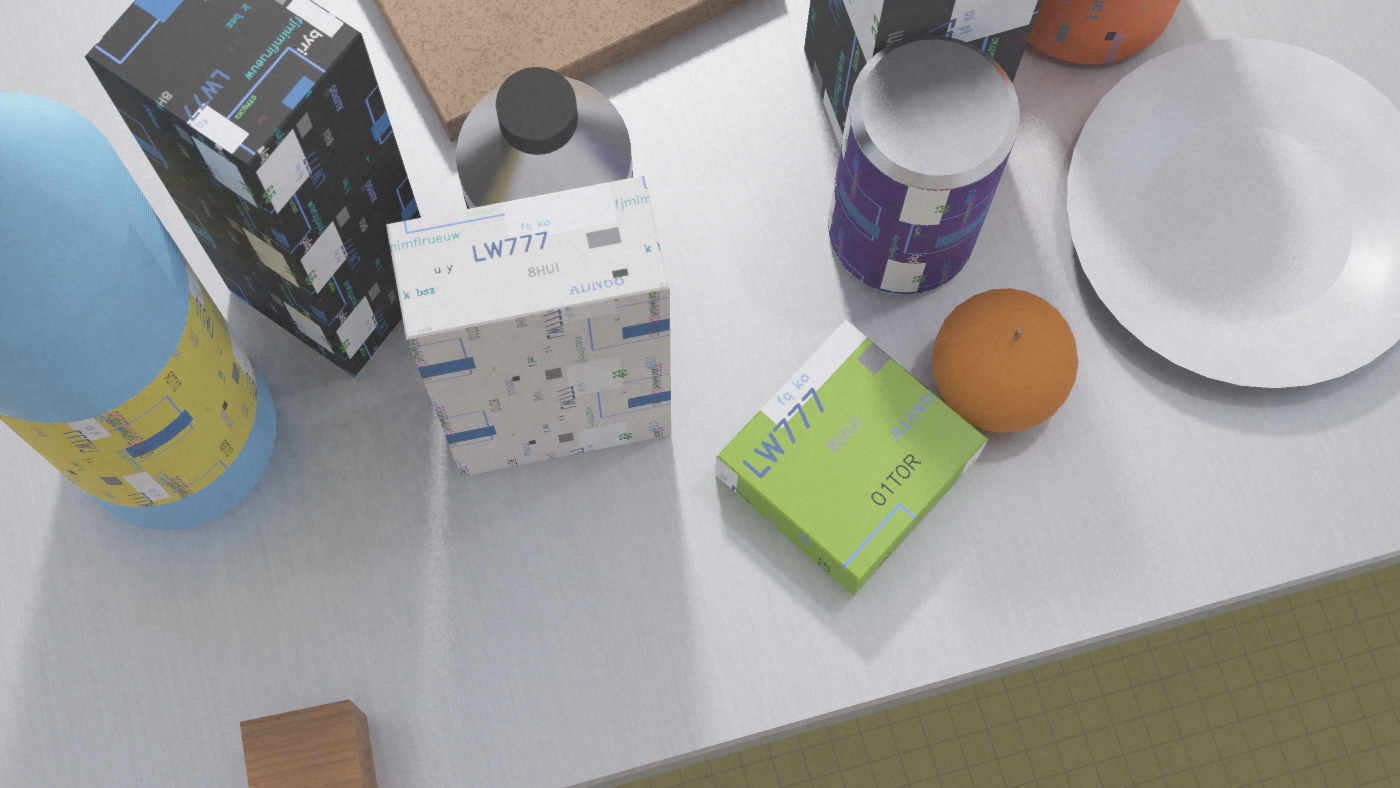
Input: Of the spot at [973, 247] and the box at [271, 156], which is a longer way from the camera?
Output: The spot at [973, 247].
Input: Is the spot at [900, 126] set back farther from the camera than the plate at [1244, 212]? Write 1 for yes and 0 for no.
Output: 0
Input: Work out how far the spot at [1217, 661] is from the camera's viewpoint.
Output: 166.8 centimeters.
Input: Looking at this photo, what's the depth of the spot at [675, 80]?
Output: 88.2 centimeters.
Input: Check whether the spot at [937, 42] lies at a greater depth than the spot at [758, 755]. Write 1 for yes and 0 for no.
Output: 0
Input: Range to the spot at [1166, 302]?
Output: 84.2 centimeters.
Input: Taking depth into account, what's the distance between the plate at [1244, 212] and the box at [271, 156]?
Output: 44.4 centimeters.
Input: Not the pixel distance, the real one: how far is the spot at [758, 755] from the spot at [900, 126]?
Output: 98.6 centimeters.
